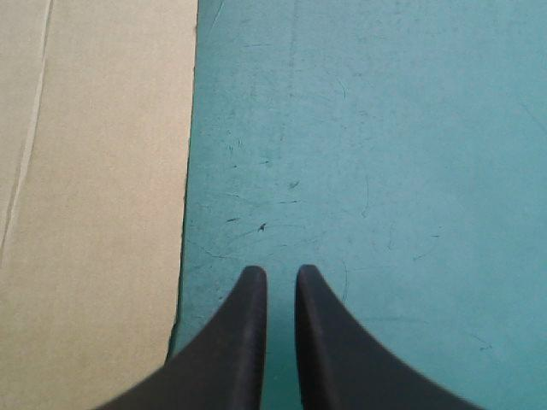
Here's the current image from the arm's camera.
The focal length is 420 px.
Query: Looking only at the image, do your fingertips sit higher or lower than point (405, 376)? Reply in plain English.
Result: In the image, the fingertips appear higher than point (405, 376).
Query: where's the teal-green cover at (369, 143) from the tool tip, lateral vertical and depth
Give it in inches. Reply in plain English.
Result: 2 inches right, 0 inches up and 6 inches forward in the gripper frame.
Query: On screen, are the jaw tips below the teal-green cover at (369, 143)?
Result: Yes.
